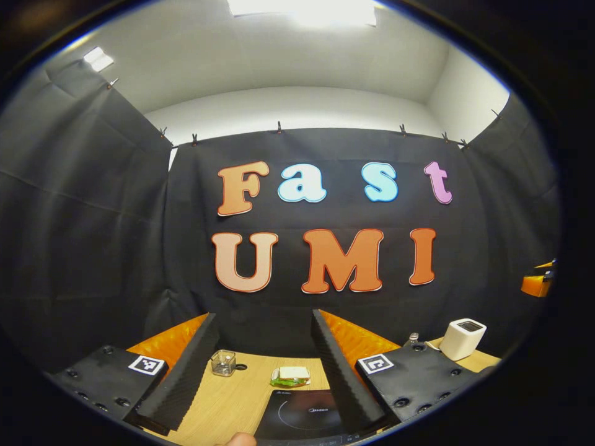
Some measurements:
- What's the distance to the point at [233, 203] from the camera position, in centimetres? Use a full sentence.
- Seen from the camera, the point at [233, 203] lies at a depth of 89.3 centimetres.
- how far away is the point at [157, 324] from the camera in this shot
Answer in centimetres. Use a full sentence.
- From where the picture was taken, the point at [157, 324] is about 61.7 centimetres away.
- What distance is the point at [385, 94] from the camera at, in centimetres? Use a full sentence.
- The point at [385, 94] sits 164.4 centimetres from the camera.
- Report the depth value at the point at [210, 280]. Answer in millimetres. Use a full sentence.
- The point at [210, 280] appears at a camera distance of 837 millimetres.
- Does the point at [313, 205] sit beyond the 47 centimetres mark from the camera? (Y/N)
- Y.
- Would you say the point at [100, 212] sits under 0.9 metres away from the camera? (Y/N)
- Y.
